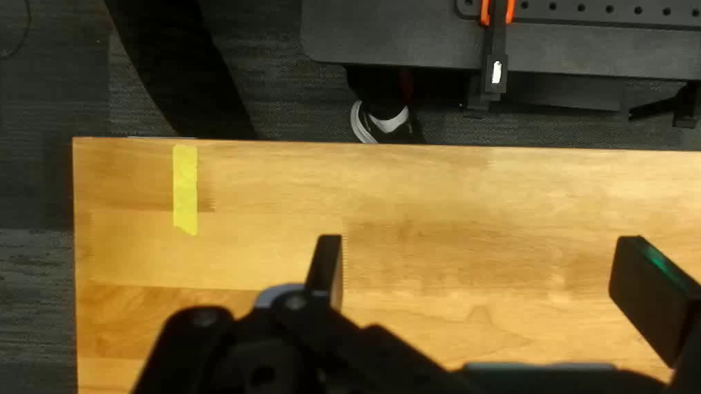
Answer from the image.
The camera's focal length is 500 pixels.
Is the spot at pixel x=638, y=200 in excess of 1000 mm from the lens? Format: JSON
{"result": false}

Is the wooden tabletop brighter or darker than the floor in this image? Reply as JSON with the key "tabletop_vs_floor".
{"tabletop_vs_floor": "brighter"}

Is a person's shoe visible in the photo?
Yes, a shoe can be seen on the floor beyond the table.

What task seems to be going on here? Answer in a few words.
Unclear; gripper over a mostly empty table

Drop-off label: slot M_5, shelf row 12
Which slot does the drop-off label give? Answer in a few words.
Slot M_5

